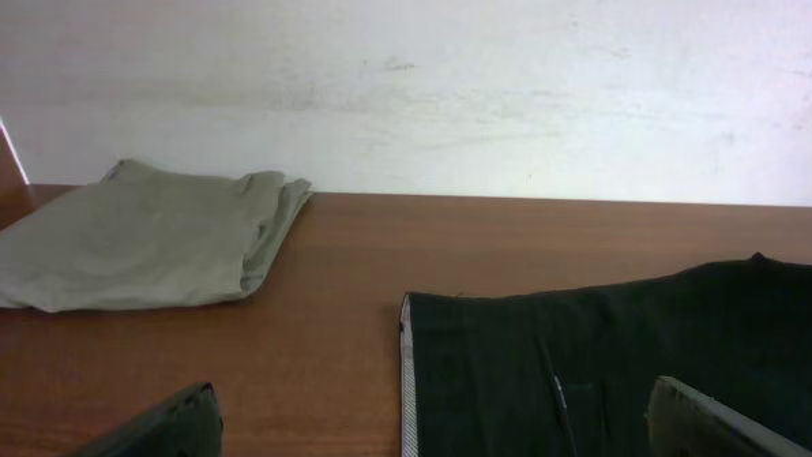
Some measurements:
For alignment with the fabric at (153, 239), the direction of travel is left.
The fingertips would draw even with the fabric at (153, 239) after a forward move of 32.7 cm.
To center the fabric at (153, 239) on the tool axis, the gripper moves 28.6 cm left and 11.5 cm down.
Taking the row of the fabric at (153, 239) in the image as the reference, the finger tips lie below it.
